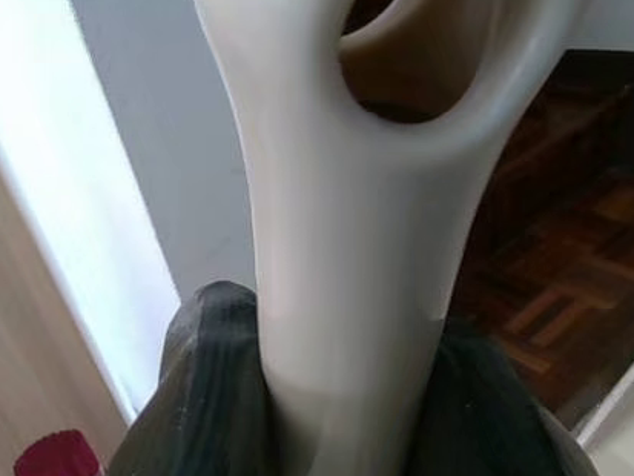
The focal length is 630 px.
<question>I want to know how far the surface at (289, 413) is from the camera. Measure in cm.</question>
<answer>7.2</answer>
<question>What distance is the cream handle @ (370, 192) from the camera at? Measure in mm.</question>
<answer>57</answer>
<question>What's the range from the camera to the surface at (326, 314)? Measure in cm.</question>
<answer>6.3</answer>
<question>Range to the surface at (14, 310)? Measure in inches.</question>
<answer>30.5</answer>
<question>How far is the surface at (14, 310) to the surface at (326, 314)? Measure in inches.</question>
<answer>32.1</answer>
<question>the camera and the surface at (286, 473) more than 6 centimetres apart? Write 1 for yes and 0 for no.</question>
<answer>1</answer>
